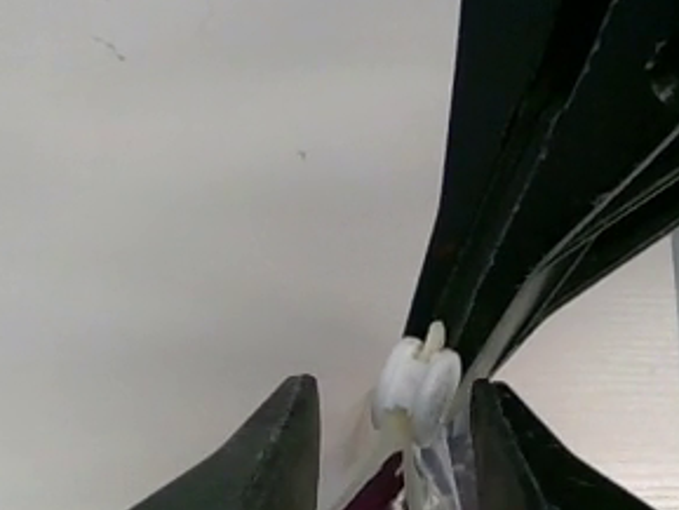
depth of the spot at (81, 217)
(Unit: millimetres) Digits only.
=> 486
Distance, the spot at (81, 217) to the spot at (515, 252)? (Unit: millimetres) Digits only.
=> 383
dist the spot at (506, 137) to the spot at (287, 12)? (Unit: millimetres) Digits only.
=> 407
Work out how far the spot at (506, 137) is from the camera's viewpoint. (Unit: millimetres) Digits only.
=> 131
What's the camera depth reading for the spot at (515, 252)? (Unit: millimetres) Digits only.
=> 138
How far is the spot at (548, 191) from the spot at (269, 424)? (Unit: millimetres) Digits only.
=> 51
